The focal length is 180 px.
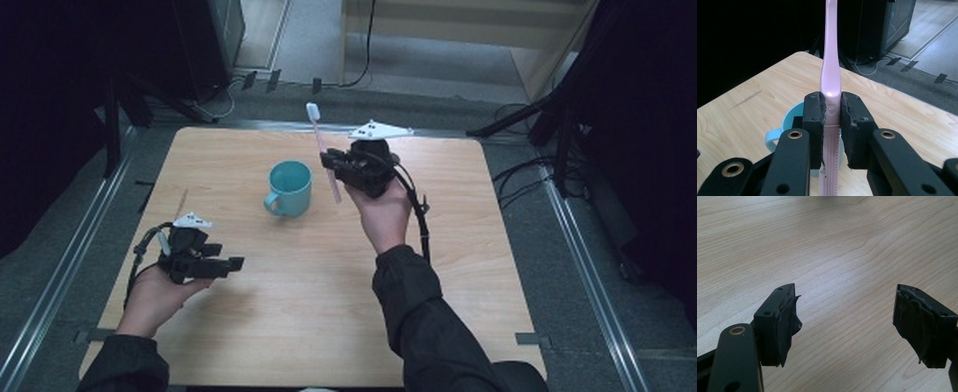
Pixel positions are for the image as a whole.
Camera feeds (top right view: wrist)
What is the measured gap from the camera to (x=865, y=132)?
7.4cm

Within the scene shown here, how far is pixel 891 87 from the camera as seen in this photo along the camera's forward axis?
54.50 inches

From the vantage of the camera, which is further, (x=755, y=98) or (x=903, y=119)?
(x=755, y=98)

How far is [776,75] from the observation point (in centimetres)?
49.4

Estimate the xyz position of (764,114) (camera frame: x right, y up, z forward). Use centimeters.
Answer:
(-14.2, -3.7, 38.9)

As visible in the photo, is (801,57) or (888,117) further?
(801,57)

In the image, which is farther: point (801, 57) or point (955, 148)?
point (801, 57)

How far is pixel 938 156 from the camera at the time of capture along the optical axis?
0.972ft

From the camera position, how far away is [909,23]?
1.848m

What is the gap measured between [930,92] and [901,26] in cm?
73.3

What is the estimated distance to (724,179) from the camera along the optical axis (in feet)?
0.168

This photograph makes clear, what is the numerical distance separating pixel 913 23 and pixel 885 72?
1.056 metres

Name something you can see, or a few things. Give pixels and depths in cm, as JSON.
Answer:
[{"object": "pink toothbrush", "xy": [831, 73], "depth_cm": 8.9}]

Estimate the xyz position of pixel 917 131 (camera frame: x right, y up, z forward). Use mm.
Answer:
(164, -60, 334)

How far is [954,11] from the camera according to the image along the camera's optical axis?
2.310 meters

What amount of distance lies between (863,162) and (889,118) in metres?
0.300

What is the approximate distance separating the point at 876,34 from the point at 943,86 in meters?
0.624

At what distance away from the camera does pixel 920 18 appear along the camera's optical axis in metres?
2.232
